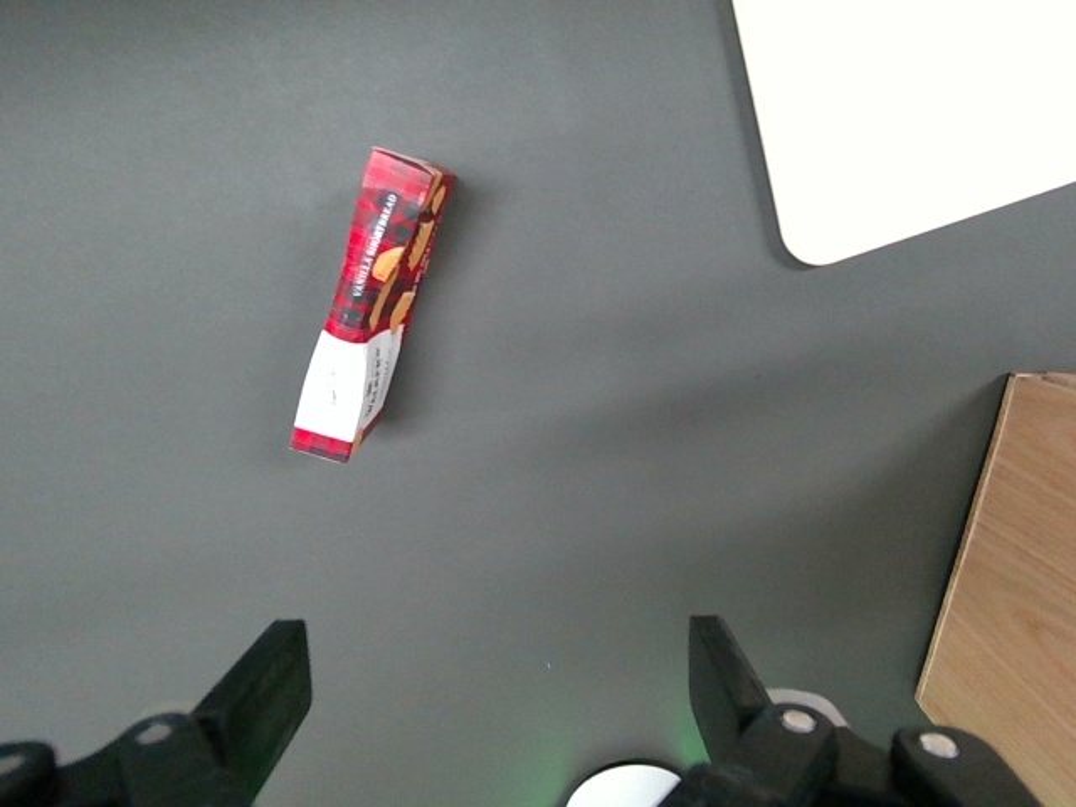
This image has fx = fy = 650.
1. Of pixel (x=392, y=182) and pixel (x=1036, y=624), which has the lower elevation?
The one that's lower is pixel (x=392, y=182).
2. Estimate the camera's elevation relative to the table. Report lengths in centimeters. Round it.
The lens's height over the table is 53 centimetres.
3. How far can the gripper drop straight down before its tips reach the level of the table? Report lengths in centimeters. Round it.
The fingertips are 39 centimetres off the table.
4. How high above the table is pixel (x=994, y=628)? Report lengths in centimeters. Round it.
Pixel (x=994, y=628) is 8 centimetres above the table.
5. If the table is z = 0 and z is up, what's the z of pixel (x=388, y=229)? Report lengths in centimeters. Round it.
Measured up from the table, pixel (x=388, y=229) is at 8 centimetres.
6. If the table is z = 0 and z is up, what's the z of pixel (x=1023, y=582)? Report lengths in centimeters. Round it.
Pixel (x=1023, y=582) is 9 centimetres above the table.
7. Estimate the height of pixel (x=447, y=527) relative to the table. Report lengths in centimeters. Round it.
Pixel (x=447, y=527) is 0 centimetres above the table.
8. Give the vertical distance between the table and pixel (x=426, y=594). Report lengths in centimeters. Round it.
Pixel (x=426, y=594) is 0 centimetres above the table.
